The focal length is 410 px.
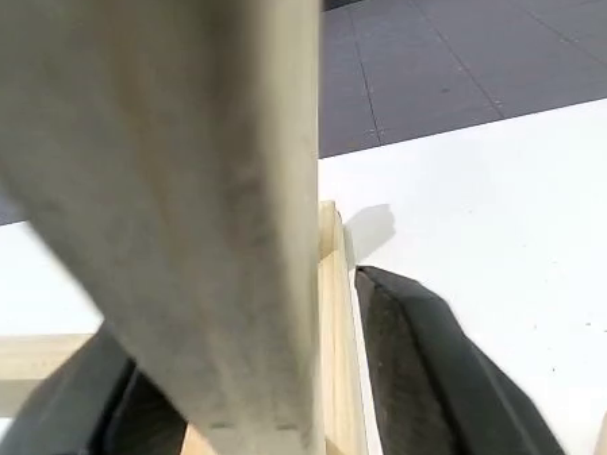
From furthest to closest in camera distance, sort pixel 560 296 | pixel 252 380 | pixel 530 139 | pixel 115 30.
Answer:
1. pixel 530 139
2. pixel 560 296
3. pixel 252 380
4. pixel 115 30

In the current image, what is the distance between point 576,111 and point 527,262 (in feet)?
0.606

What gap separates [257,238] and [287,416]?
0.039 meters

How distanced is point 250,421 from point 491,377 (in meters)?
0.039

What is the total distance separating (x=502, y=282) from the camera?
9.45 inches

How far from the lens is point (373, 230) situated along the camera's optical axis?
0.300m

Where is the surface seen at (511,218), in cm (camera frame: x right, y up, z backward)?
(13.7, 0.6, -27.8)

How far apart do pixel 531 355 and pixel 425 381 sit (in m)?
0.173

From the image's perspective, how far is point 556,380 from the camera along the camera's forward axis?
7.48 inches

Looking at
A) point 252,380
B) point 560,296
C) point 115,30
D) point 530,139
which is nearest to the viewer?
point 115,30

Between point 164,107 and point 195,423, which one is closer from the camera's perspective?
point 164,107

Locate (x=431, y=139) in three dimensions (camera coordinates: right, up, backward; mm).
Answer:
(114, 78, -376)

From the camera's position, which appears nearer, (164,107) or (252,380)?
(164,107)

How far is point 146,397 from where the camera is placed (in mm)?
61

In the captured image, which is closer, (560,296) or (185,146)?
(185,146)

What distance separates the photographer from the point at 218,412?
2.59 inches

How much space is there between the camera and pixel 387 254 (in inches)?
10.96

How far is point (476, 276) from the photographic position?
0.814ft

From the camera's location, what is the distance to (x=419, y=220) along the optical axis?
0.297 meters

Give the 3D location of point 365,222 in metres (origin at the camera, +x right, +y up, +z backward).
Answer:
(0.046, 0.004, -0.309)

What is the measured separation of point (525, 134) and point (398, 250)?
6.44 inches

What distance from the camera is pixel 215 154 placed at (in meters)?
0.039

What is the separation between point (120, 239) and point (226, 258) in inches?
0.45
